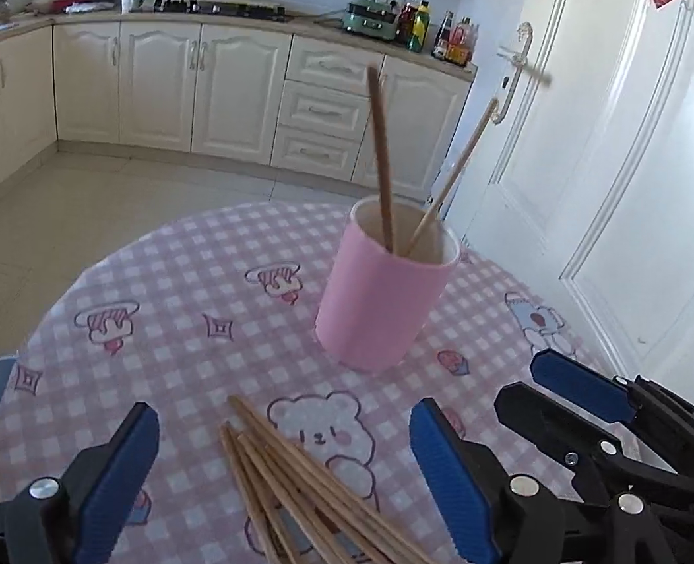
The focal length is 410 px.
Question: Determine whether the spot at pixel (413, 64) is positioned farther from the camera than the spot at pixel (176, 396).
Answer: yes

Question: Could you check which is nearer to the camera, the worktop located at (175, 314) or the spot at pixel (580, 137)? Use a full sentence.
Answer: Of the worktop located at (175, 314) and the spot at pixel (580, 137), nearest the camera position is the worktop located at (175, 314).

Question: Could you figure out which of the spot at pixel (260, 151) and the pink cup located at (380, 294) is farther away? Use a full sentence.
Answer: Between the spot at pixel (260, 151) and the pink cup located at (380, 294), the object deeper in the scene is the spot at pixel (260, 151).

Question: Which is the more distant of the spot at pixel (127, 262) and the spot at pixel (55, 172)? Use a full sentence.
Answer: Between the spot at pixel (127, 262) and the spot at pixel (55, 172), the object deeper in the scene is the spot at pixel (55, 172).

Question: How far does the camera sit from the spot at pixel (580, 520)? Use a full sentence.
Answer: Along the camera's viewing axis, the spot at pixel (580, 520) is 68 millimeters out.

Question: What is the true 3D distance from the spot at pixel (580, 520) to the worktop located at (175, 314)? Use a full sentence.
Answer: Going straight from the spot at pixel (580, 520) to the worktop located at (175, 314) covers 296 millimeters.

